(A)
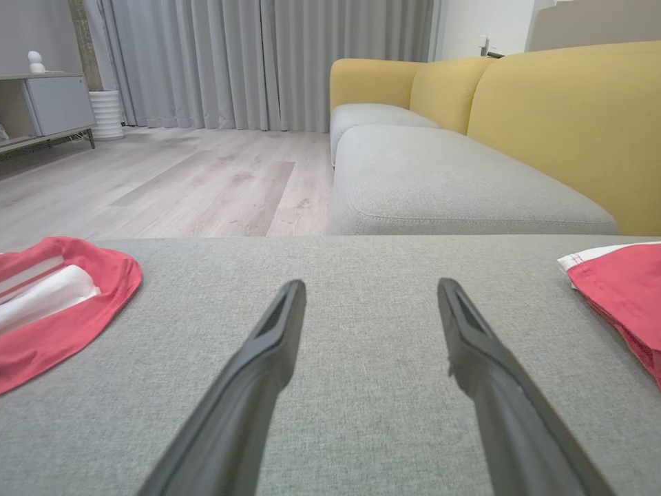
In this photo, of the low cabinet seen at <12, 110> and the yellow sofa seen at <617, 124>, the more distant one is the low cabinet.
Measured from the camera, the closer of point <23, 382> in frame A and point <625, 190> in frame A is point <23, 382> in frame A.
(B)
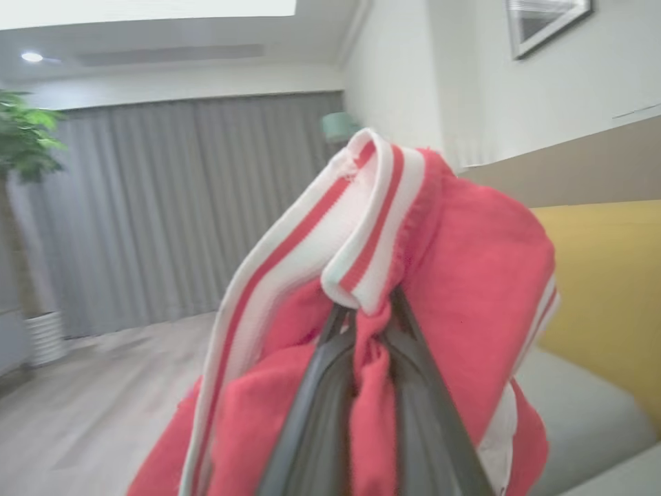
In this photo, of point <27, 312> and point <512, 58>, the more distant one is point <27, 312>.
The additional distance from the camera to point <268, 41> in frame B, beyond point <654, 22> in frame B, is two thousand two hundred twenty-four millimetres.
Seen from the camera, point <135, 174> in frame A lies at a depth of two thousand nine millimetres.
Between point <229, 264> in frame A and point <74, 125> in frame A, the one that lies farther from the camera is point <74, 125> in frame A.
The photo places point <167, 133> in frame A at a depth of three thousand two hundred five millimetres.
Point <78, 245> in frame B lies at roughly three thousand two hundred fifty-two millimetres from the camera.
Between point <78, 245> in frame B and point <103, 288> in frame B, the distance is four hundred thirty-nine millimetres.
